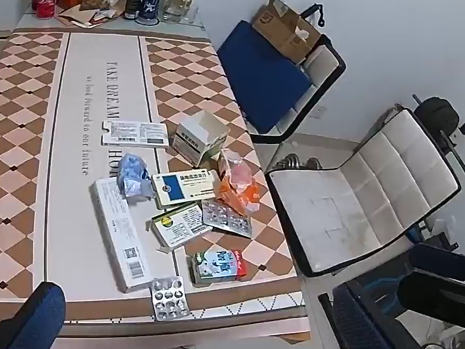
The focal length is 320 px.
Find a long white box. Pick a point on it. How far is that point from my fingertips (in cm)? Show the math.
Where the fingertips would meet: at (195, 272), depth: about 13.1 cm
Long white box: at (120, 235), depth: about 53.7 cm
Ahead = object depth - fingertip depth = 53.7 - 13.1 = 40.6 cm
Right of the fingertips: about -13.0 cm
Down from the fingertips: about 4.5 cm
Distance = sqrt(ahead^2 + right^2 + down^2) = sqrt(40.6^2 + (-13.0)^2 + 4.5^2) = 42.9 cm
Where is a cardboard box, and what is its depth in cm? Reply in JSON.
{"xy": [286, 29], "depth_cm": 110.9}
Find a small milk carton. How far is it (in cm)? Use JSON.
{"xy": [220, 266], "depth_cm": 55.2}
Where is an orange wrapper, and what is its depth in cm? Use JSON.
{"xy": [238, 190], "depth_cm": 65.2}
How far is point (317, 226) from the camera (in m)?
1.149
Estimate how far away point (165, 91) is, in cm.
83.8
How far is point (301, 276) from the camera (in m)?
1.478
